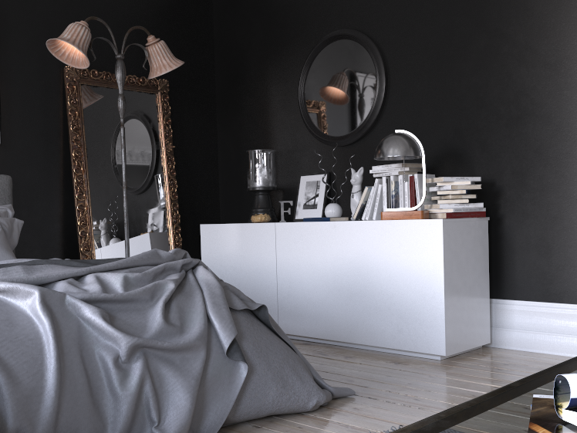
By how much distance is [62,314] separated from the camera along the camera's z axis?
105 inches

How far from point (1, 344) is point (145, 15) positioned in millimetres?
4326

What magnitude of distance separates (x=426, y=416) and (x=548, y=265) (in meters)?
1.75

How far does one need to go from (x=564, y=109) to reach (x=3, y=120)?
157 inches

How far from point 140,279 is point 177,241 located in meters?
3.07

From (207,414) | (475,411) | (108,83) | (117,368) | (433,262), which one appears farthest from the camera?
(108,83)

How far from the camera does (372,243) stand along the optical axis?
4524 mm

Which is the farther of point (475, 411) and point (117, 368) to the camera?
point (117, 368)

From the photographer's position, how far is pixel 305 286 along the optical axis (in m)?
4.97

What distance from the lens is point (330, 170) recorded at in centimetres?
565

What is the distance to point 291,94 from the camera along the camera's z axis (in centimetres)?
595

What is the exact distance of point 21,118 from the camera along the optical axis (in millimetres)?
5323

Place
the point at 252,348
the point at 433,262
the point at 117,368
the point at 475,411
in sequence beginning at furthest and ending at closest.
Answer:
1. the point at 433,262
2. the point at 252,348
3. the point at 117,368
4. the point at 475,411

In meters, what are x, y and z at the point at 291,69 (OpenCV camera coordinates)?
(0.03, -1.26, 5.94)

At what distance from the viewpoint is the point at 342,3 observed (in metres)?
5.53

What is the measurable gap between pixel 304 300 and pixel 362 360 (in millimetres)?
830

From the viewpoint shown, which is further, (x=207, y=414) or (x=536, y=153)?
(x=536, y=153)

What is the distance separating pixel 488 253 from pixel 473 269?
0.73 feet

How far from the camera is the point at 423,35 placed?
499cm

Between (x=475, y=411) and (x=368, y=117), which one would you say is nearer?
(x=475, y=411)

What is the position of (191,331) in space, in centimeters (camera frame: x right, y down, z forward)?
(-41, 49, 291)

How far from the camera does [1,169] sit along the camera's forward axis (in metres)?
5.21

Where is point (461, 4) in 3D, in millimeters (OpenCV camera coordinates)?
(1197, -1464, 4763)
